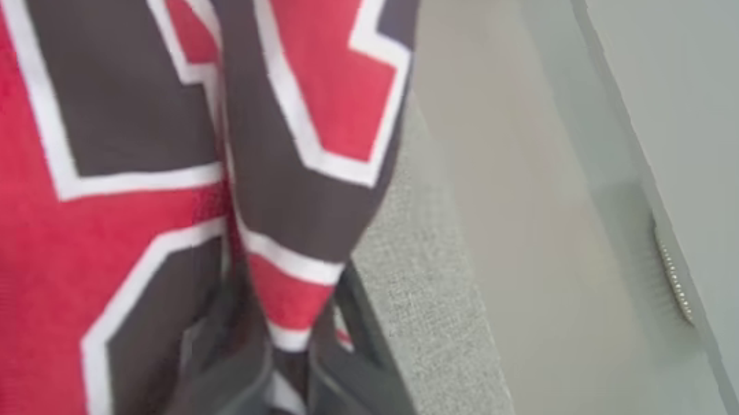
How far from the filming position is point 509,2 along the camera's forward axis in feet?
2.467

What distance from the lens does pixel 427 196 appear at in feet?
0.714

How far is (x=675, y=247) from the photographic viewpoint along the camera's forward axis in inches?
28.18

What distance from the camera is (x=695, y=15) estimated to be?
69.5 centimetres

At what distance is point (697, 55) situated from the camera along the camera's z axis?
69.5 cm

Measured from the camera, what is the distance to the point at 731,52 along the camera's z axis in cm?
67.2

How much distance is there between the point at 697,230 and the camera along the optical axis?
703mm

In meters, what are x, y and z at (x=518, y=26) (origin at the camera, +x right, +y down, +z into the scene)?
(0.160, -0.195, 0.753)

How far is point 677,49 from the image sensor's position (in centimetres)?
70.9

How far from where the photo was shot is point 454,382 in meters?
0.203
